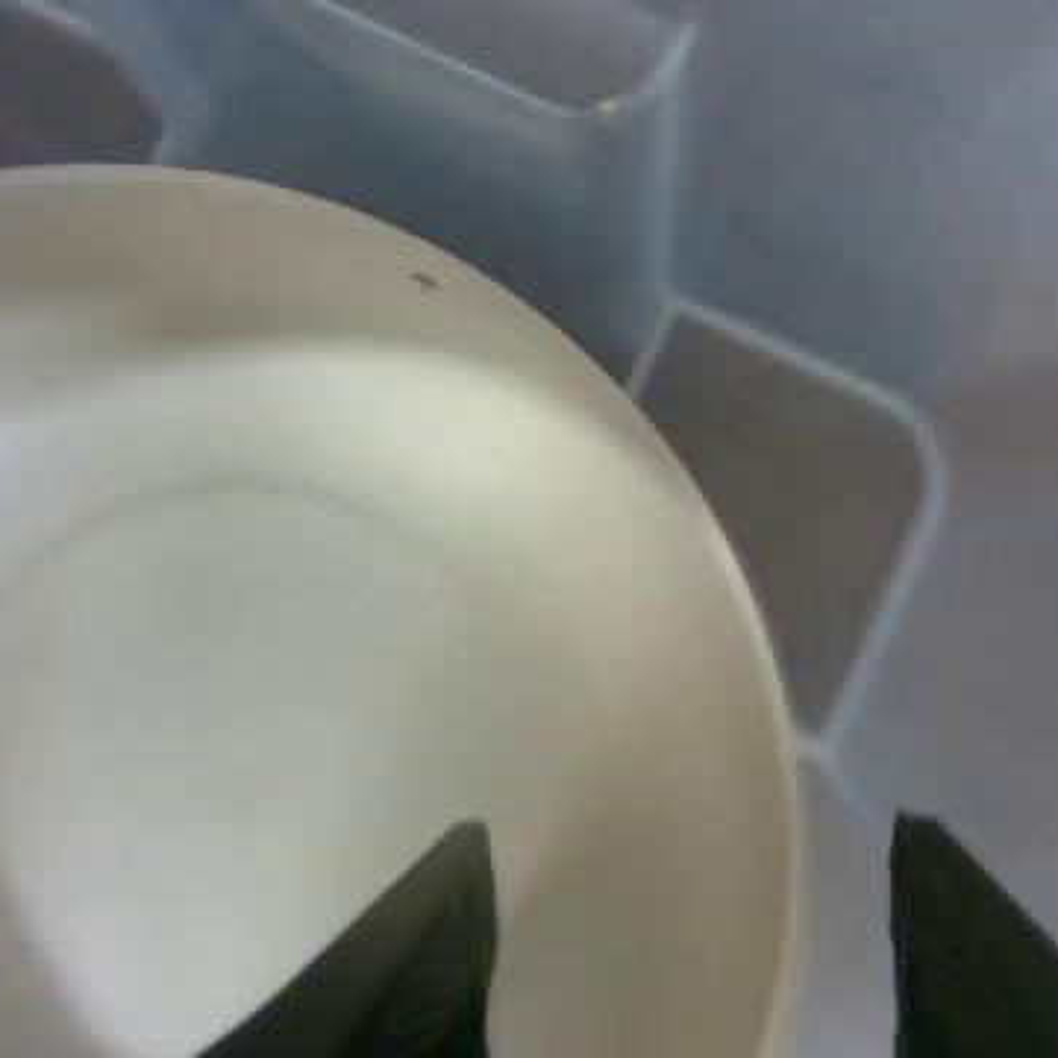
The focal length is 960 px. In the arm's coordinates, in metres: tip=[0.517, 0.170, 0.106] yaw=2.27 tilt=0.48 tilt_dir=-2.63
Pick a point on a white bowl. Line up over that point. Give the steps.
White bowl: pixel (245, 589)
Where the gripper would land: (624, 713)
Gap right in the picture ≈ -0.077 m
Gap up in the picture ≈ 0.026 m
Picture right, in the arm's axes = (cos(yaw), sin(yaw)) = (cos(2.27), sin(2.27)) = (-0.644, 0.765)
Picture up, in the arm's axes = (-sin(yaw), cos(yaw)) = (-0.765, -0.644)
Move = gap right × picture right + gap up × picture up = -0.077 × (-0.644, 0.765) + 0.026 × (-0.765, -0.644) = (0.030, -0.076) m
Goal = tip + move = (0.517, 0.170) + (0.030, -0.076) = (0.547, 0.094) m
Length of the move = √(0.030² + (-0.076)²) = 0.082 m
Lined up before moving (within 0.02 m)? 0.082 ≥ 0.02, so no
